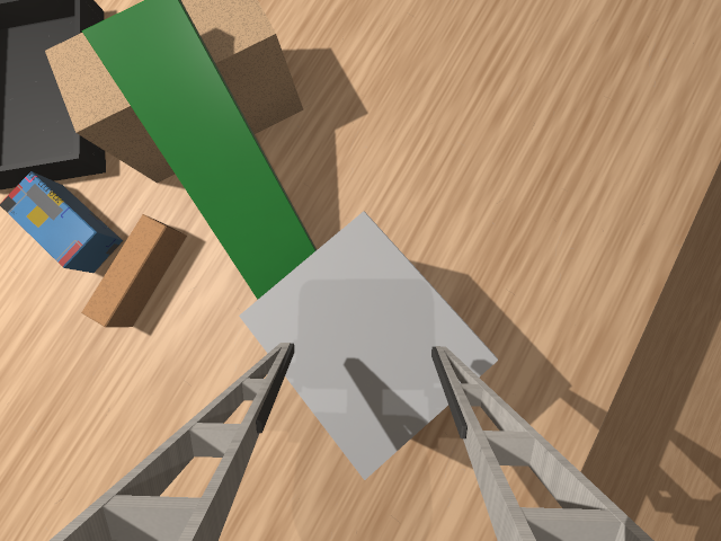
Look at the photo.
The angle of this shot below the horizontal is 80 deg.
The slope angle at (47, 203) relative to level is 0 deg.
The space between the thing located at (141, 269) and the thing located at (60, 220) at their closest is 2.4 centimeters.
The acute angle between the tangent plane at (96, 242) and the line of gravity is 1 deg.
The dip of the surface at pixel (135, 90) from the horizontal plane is 29 deg.
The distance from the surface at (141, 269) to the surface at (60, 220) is 7.5 centimeters.
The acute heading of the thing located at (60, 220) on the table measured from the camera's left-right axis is 40 deg.
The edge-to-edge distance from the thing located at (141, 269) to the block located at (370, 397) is 10.5 centimeters.
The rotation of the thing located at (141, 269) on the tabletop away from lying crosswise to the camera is 62 deg.
